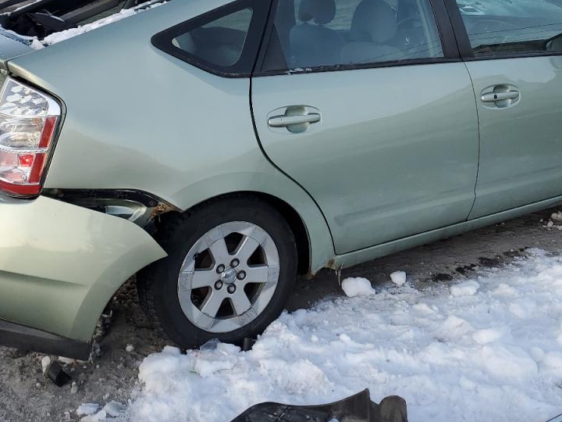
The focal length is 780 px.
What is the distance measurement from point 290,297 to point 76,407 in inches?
43.7

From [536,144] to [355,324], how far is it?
1275 mm

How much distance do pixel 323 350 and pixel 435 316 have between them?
0.57m

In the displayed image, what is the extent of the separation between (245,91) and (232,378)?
1064 millimetres

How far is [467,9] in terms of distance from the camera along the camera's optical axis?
11.6 feet

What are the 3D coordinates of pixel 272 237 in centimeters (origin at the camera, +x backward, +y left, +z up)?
(-312, 3, -11)

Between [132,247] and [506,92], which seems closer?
[132,247]

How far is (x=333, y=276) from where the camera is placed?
3820 mm

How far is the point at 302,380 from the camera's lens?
287cm

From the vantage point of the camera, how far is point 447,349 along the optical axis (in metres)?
3.03

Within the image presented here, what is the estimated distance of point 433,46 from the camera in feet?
11.2

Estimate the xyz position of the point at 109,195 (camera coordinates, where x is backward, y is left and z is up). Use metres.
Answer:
(-2.79, 0.61, 0.06)

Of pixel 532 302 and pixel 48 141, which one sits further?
pixel 532 302

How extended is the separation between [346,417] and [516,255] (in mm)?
1798

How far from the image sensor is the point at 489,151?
354cm

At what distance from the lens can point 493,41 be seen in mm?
3574

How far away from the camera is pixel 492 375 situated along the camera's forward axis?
288 centimetres

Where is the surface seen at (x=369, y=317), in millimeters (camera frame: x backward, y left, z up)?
(-3348, -378, -451)

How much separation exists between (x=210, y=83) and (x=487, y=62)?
4.47ft

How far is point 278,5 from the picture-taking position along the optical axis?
3.11 metres
